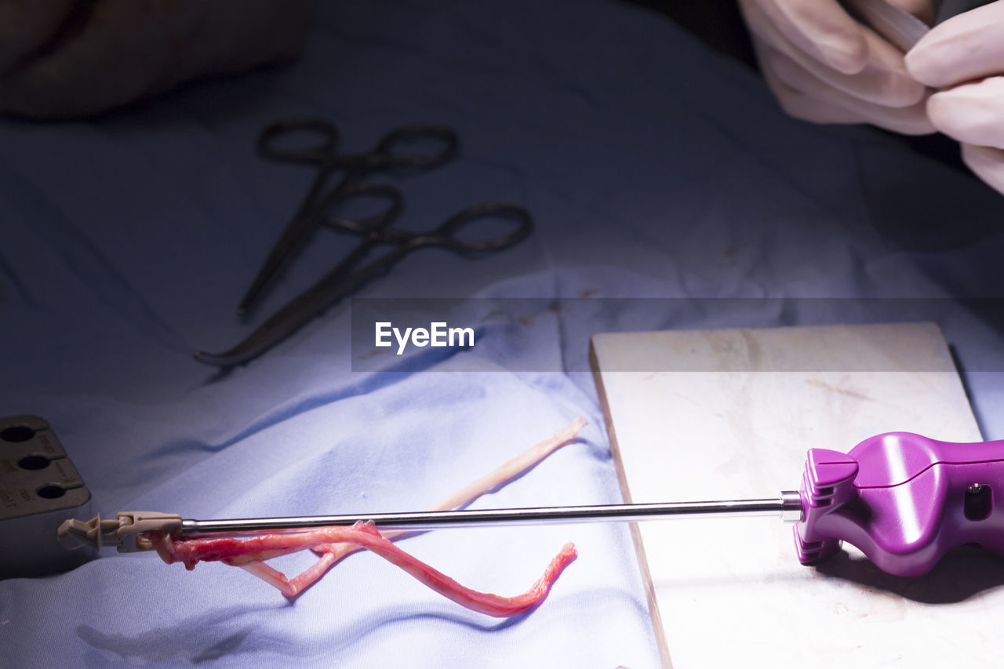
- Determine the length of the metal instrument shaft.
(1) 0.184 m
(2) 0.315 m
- (1)
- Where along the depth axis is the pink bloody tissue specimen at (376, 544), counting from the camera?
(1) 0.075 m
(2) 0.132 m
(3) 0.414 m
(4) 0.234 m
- (3)
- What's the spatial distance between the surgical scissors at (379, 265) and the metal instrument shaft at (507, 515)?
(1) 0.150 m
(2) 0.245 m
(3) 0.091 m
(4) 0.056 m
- (1)
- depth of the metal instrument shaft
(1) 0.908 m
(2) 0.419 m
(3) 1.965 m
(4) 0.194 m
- (2)
